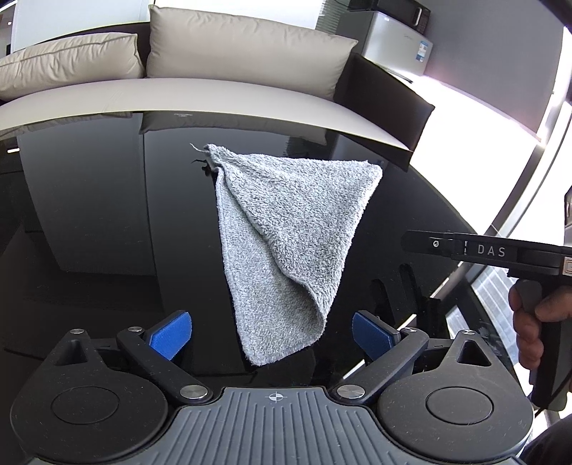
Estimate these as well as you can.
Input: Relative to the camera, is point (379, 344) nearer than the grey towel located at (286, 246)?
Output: yes
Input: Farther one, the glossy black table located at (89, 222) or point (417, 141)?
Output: Point (417, 141), by depth.
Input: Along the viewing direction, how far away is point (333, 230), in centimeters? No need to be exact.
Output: About 25 cm.
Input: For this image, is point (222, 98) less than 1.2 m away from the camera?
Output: yes
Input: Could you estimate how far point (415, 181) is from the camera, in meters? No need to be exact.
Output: Looks like 0.44 m.
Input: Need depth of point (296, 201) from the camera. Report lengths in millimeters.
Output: 276 mm, roughly.
